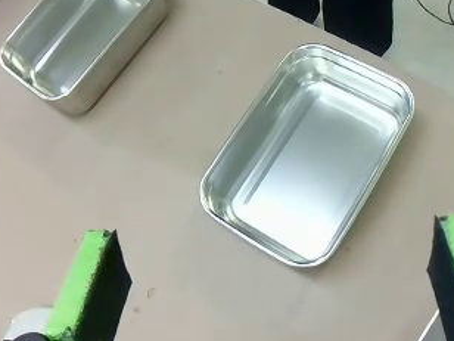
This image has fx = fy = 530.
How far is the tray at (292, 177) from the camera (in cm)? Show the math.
Actual span ≈ 18.7 cm
Opposite edges: (253, 242), (360, 62)
Span in the image = sqrt((360 - 253)^2 + (242 - 62)^2) = 209 px
Distance from the camera = focal length * actual span / span in the image = 530 * 18.7 / 209 = 47.4 cm
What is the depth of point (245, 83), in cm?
53.8
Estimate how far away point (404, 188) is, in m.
0.469
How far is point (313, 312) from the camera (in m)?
0.435
